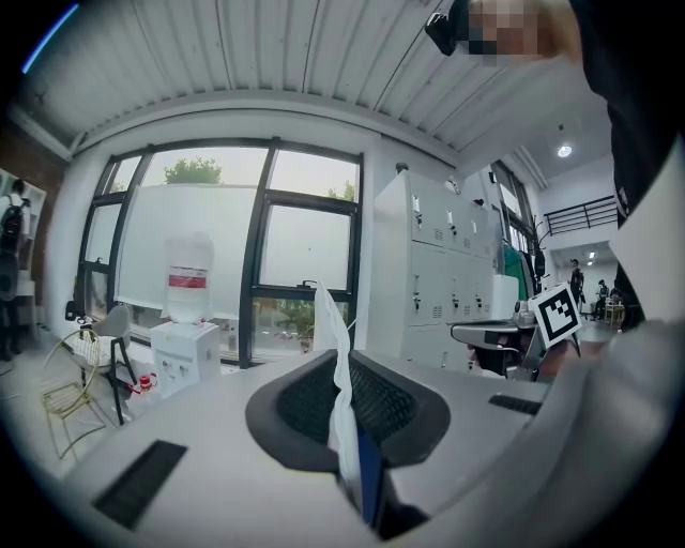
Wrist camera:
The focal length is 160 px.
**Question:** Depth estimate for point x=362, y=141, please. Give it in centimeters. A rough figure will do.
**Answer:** 150 cm.

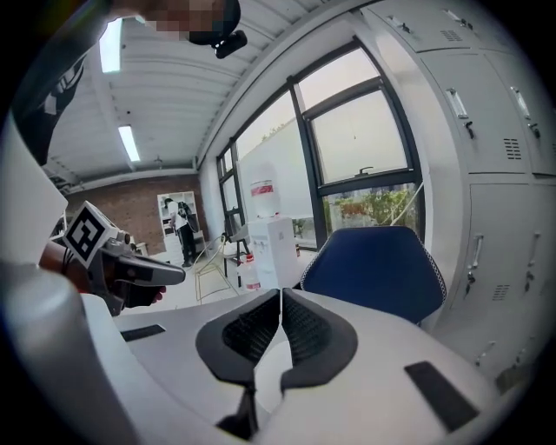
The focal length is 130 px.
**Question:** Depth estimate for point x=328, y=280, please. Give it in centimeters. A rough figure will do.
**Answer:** 43 cm.

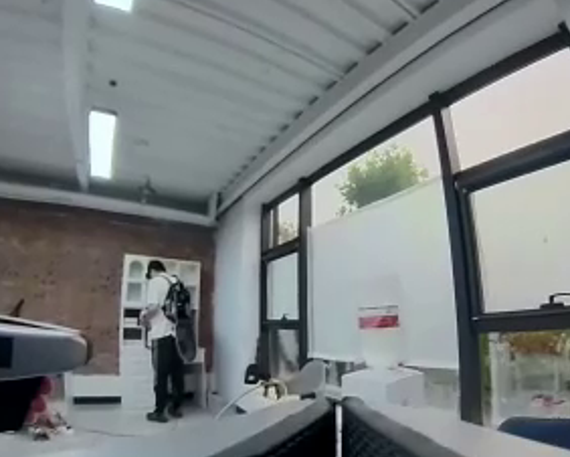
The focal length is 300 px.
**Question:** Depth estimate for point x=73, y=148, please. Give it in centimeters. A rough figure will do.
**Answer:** 307 cm.

